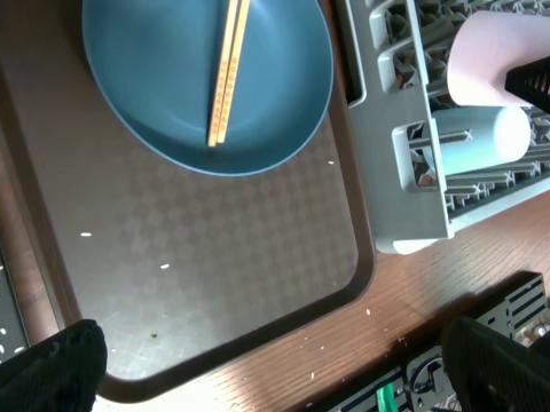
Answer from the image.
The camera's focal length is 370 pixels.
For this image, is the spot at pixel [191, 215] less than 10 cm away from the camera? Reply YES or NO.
NO.
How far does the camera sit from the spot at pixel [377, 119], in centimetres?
The spot at pixel [377, 119] has a depth from the camera of 36.7 cm.
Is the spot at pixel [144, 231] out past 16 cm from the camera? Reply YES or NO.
YES.
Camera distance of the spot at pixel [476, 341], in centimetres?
The spot at pixel [476, 341] is at a depth of 7.8 cm.
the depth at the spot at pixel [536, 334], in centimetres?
The z-distance from the camera to the spot at pixel [536, 334] is 54.6 cm.
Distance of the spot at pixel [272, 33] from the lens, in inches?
From where the picture was taken, the spot at pixel [272, 33] is about 13.7 in away.
